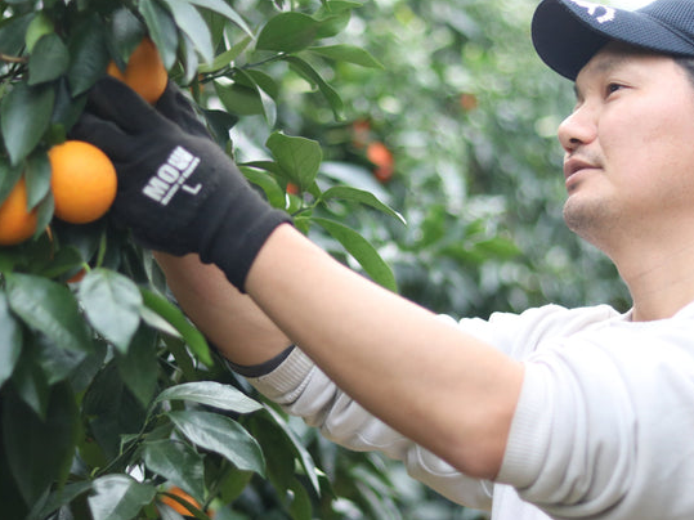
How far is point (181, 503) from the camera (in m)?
1.212
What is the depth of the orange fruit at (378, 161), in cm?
298.6
